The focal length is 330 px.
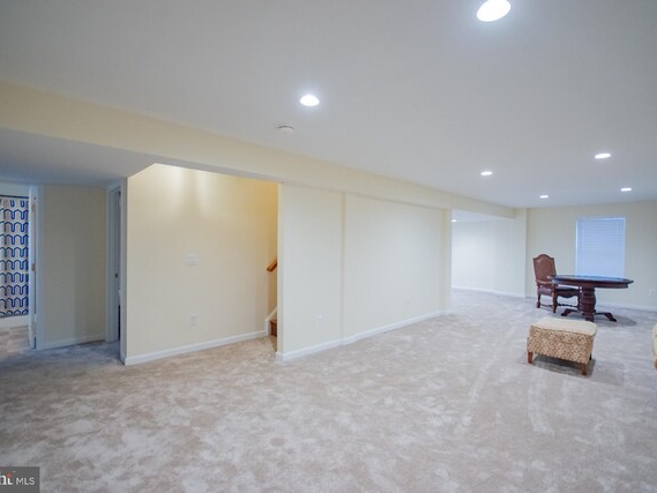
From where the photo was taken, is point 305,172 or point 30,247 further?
point 30,247

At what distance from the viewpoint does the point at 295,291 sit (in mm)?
3848

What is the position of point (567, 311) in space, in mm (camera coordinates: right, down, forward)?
(4487, 1213, 6143)

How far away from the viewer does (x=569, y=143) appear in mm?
3044

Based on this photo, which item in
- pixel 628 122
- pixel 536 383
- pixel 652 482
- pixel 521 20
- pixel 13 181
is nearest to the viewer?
pixel 521 20

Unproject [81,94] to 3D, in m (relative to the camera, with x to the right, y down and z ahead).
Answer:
(-1.61, -0.99, 2.13)

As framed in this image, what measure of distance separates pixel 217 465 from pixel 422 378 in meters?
2.06

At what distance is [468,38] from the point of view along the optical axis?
4.95ft

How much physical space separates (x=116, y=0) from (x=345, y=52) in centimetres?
99

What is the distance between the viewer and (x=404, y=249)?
17.9 feet

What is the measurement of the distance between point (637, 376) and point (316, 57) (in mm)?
4261

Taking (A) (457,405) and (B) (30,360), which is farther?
(B) (30,360)

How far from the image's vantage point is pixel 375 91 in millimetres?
2062

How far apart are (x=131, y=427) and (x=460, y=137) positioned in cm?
348

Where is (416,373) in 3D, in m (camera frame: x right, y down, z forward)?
(0.90, 1.31, 3.37)

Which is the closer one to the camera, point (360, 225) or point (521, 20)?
point (521, 20)

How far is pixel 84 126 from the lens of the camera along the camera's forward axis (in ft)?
7.44

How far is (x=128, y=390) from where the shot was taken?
9.54 feet

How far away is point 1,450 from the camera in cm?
205

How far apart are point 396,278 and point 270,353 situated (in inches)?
93.4

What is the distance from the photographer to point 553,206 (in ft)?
25.8

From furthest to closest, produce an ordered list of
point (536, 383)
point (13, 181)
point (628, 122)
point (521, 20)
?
1. point (13, 181)
2. point (536, 383)
3. point (628, 122)
4. point (521, 20)

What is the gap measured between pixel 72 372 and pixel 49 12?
3.30m
